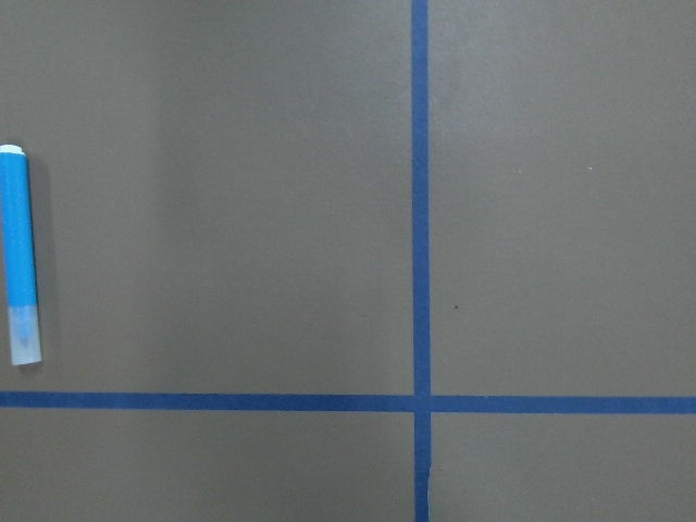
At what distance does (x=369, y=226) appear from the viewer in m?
0.30

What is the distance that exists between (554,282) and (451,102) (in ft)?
0.41

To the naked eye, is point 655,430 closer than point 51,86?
Yes

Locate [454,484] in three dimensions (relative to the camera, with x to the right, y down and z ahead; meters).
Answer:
(0.063, 0.134, 0.297)

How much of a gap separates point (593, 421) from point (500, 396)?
2.19 inches

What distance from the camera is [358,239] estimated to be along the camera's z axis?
0.996 ft

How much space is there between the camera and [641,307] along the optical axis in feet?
0.97

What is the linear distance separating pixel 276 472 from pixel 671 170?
0.30m

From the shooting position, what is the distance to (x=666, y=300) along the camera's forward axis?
11.61 inches

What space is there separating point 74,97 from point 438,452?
0.31 metres

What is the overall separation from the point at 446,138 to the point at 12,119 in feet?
0.89

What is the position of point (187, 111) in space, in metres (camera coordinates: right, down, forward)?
(-0.099, -0.091, 0.310)

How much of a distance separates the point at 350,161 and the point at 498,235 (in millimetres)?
99

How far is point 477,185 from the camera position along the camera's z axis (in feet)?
0.99

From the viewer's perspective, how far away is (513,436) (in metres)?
0.30

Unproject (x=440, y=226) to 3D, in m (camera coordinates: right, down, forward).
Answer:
(0.056, -0.020, 0.302)

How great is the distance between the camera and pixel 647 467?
0.29 m

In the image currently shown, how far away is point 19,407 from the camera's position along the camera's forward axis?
1.015 ft

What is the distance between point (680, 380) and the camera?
293 mm
